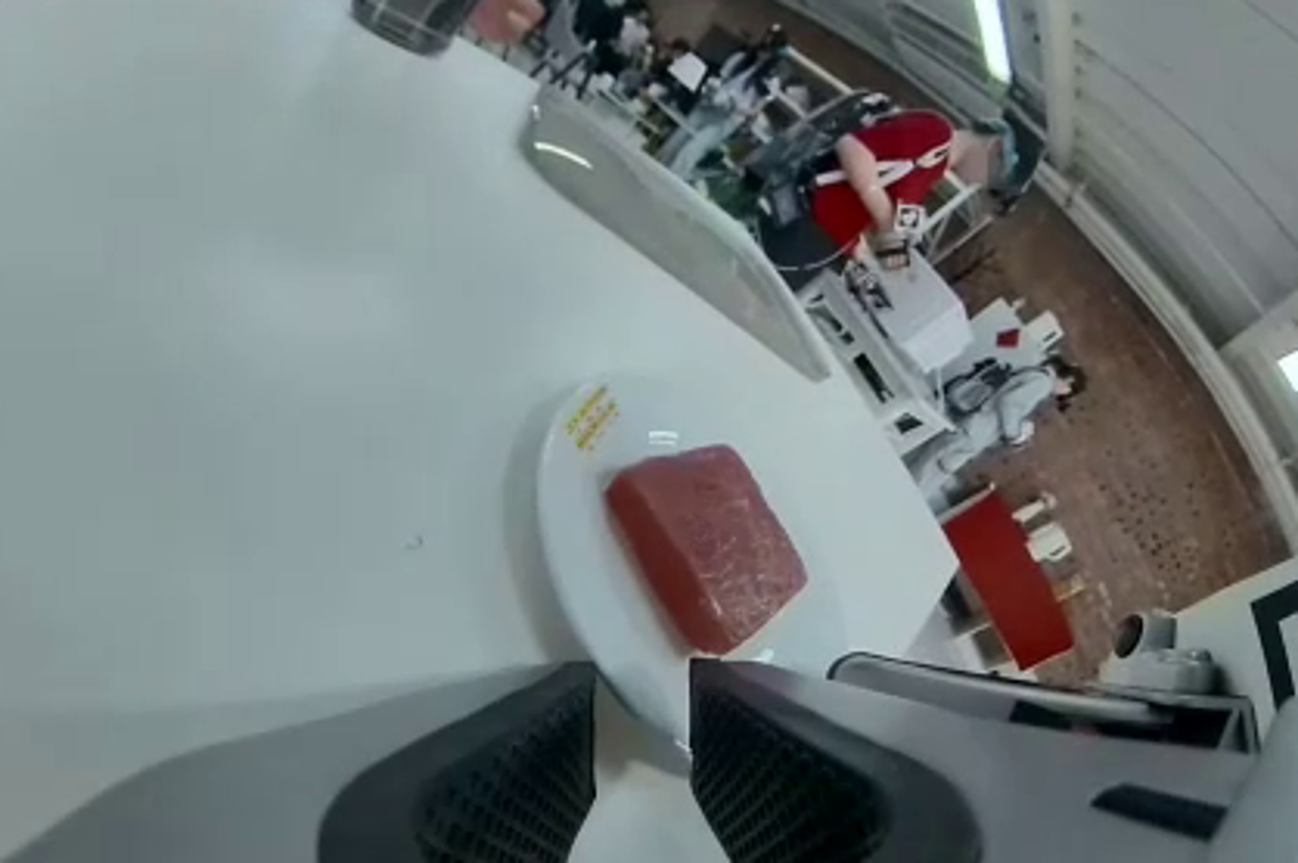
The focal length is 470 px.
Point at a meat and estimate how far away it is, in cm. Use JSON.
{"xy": [709, 547], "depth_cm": 14.1}
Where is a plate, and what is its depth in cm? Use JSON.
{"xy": [576, 519], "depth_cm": 13.1}
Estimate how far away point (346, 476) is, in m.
0.101
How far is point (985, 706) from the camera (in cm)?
10.9
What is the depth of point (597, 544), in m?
0.131
